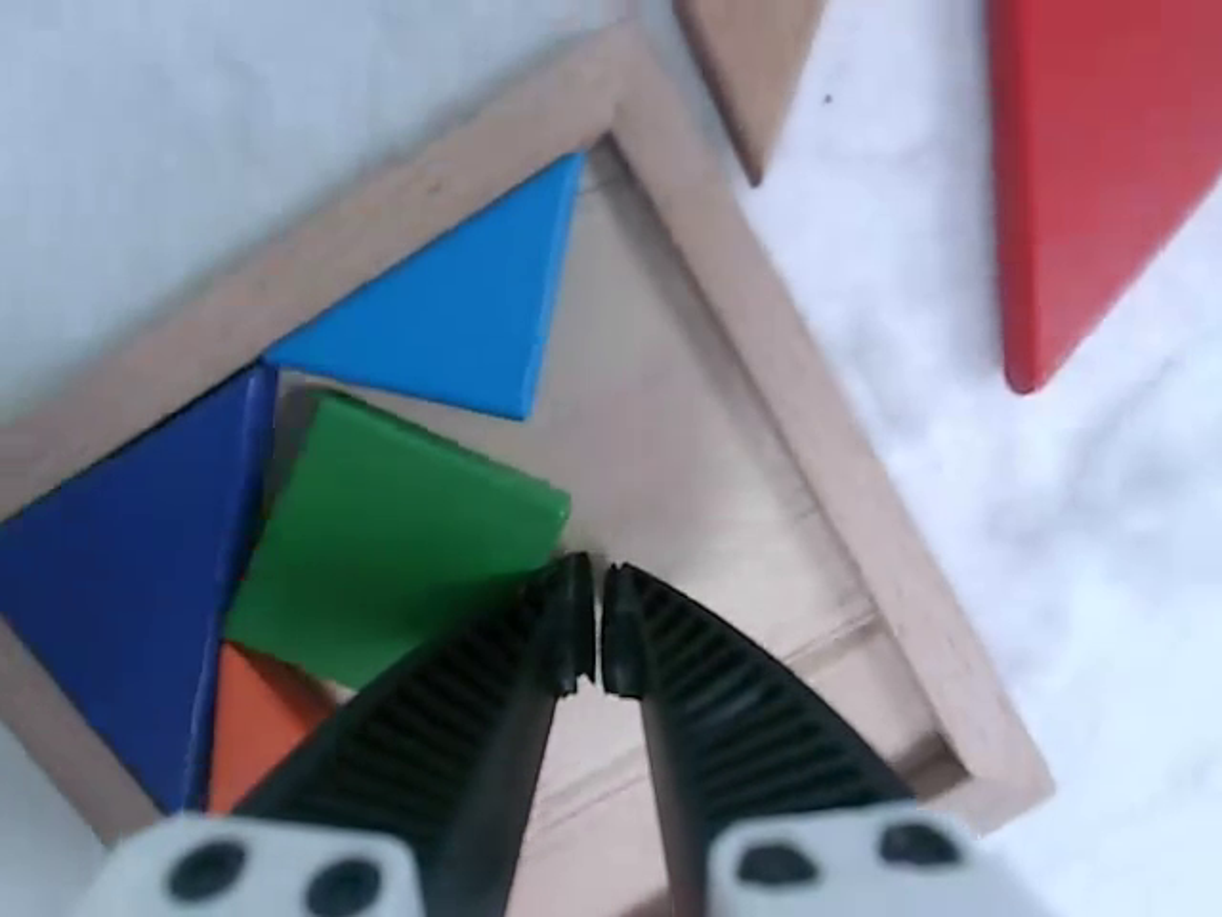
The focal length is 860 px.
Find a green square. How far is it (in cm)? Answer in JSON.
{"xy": [401, 533], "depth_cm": 11.5}
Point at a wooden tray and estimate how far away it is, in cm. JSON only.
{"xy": [697, 430], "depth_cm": 11.9}
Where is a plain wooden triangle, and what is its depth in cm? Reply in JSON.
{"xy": [753, 46], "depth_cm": 10.4}
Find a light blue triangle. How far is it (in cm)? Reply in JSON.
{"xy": [451, 325], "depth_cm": 11.0}
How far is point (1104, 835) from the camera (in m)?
0.140
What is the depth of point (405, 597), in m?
0.117
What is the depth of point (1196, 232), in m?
0.120
